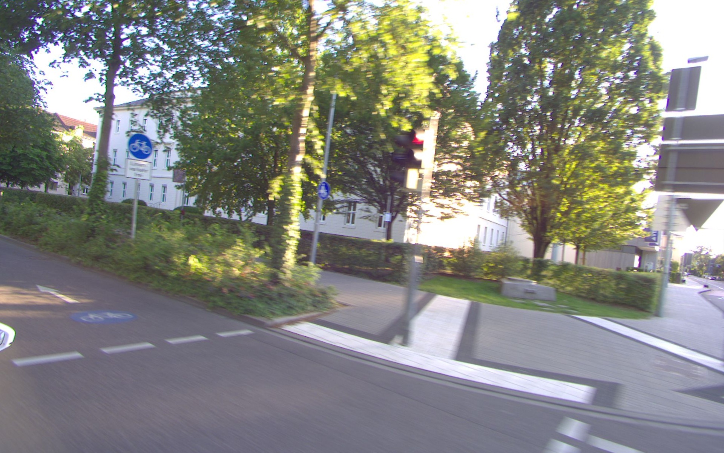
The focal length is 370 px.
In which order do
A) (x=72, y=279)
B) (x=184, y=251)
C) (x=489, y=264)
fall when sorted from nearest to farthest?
1. (x=72, y=279)
2. (x=184, y=251)
3. (x=489, y=264)

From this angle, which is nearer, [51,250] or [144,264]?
[144,264]

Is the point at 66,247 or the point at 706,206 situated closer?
the point at 706,206

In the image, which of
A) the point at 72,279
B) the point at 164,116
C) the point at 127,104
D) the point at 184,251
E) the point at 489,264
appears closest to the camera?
the point at 72,279

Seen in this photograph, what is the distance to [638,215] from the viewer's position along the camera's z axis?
27.6 m

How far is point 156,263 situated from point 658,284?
15867 millimetres

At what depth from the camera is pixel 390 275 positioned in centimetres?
1202

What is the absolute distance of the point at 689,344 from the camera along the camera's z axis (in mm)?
8652

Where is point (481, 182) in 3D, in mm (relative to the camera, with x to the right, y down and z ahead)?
(4895, -2171, 15437)

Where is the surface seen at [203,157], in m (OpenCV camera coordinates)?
(-7.30, -3.47, 16.99)

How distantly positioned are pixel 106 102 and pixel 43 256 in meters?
4.22

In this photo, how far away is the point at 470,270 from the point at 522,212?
583 cm

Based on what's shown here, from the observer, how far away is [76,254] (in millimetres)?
9202

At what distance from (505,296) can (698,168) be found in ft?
19.2

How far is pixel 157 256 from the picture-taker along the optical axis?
767 centimetres

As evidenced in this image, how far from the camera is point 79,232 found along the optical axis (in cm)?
968

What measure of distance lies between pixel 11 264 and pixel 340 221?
23222mm

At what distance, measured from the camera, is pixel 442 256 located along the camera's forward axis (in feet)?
50.3

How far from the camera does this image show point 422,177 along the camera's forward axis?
5.52 metres

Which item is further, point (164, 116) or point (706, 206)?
point (164, 116)

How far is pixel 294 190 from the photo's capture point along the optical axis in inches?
269

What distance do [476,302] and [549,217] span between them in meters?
9.92

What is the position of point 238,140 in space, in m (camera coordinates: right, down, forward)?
(-6.13, -4.55, 18.24)
